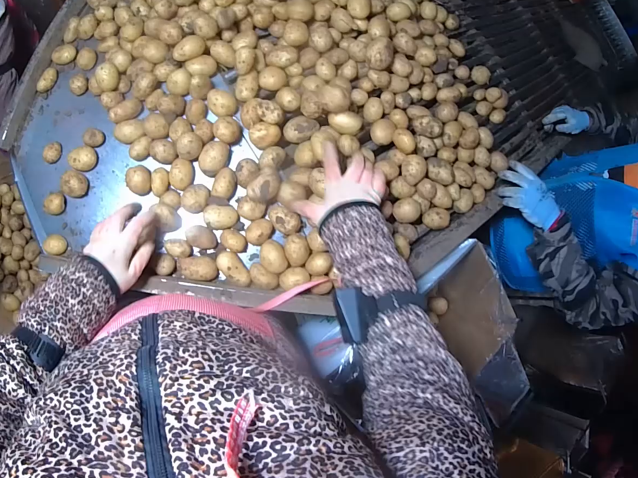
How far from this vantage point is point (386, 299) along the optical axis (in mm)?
391

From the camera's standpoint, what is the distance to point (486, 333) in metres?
0.658

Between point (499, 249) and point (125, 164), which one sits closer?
point (125, 164)

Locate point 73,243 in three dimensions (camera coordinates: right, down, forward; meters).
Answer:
(-0.416, 0.009, 0.457)

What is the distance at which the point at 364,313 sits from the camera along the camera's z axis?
38.4cm

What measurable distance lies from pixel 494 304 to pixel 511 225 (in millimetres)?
230

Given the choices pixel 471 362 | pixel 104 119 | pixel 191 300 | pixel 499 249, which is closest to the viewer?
pixel 191 300

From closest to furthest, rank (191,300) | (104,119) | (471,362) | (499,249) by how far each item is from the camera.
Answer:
(191,300) < (104,119) < (471,362) < (499,249)

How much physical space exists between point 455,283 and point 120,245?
0.726 metres

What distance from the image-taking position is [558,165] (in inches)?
25.06

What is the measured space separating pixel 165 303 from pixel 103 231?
0.131 metres

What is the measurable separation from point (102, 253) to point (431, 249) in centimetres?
51.1

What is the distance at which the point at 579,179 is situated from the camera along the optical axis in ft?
1.814

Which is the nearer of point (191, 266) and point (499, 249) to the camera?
point (191, 266)

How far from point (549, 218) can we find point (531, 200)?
0.055 metres

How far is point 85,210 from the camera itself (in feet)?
1.504

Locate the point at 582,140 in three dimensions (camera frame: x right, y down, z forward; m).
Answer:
(0.719, -0.263, 0.666)

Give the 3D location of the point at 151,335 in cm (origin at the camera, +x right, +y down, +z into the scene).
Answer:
(-14.8, 8.7, 26.3)

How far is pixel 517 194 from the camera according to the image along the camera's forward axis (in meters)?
0.543

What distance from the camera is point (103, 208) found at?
1.546 ft

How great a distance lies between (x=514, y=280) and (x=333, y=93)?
2.144ft

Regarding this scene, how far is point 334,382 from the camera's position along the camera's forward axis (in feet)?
1.688

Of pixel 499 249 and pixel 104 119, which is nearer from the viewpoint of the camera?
pixel 104 119
